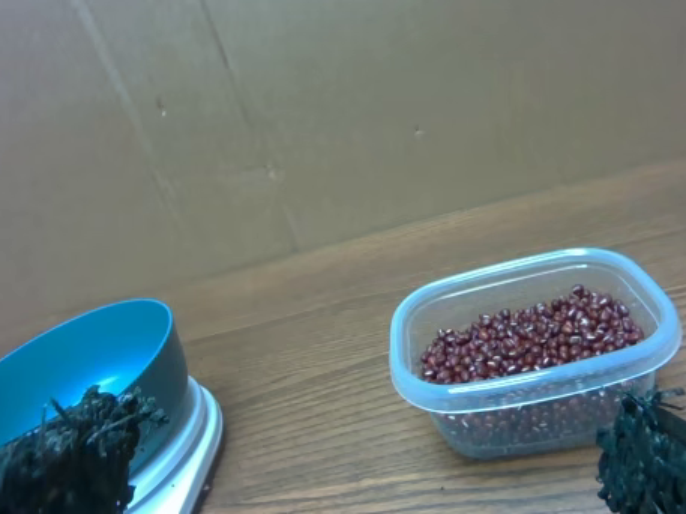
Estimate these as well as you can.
Prompt: Say whether the bright blue bowl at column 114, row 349 is less than 10 in from the pincer tips.
Response: no

Prompt: Say whether the white scale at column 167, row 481 is less than 19 in from the pincer tips.
Response: yes

